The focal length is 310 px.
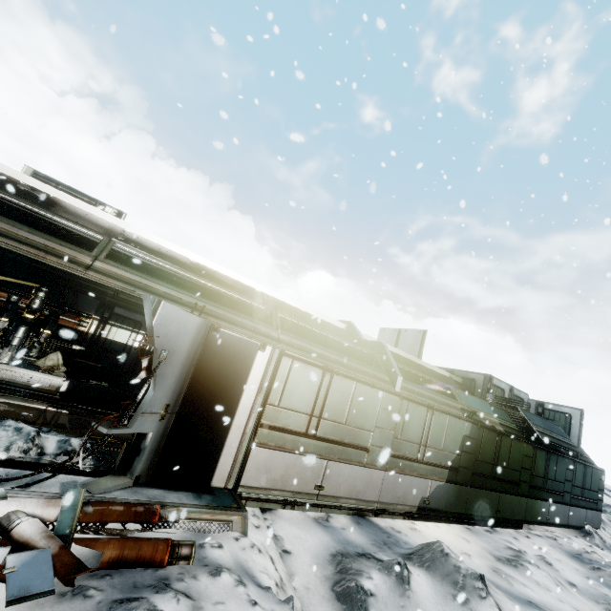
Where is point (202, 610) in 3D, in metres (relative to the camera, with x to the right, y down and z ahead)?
(-0.96, 2.84, 2.85)

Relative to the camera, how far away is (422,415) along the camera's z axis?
319 inches

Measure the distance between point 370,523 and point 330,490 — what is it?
1288mm

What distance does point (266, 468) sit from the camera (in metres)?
5.84

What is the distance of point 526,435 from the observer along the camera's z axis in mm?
11664

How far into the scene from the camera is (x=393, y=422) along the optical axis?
757 centimetres

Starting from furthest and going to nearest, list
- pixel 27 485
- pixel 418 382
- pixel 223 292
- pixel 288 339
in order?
pixel 418 382, pixel 223 292, pixel 288 339, pixel 27 485

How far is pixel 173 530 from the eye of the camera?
4254mm

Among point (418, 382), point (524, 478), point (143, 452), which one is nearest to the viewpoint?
point (143, 452)

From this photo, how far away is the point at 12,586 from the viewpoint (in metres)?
2.57

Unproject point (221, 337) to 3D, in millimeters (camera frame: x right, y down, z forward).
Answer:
(-1561, 591, 5645)

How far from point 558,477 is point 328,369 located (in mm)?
12005

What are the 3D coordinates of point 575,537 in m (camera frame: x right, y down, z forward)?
(10.77, 9.25, 12.20)

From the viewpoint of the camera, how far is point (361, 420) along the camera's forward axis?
705 cm

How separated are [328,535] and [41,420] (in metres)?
6.82

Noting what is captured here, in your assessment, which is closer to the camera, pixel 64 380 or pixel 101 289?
pixel 64 380

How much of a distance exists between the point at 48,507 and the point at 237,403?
2.83 metres

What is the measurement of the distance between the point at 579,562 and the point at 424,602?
876 centimetres

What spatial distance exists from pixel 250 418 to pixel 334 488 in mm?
2559

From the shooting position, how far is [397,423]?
7.64 m

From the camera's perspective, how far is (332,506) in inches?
259

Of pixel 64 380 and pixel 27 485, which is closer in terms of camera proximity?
pixel 27 485

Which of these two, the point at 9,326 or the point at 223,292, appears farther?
the point at 9,326
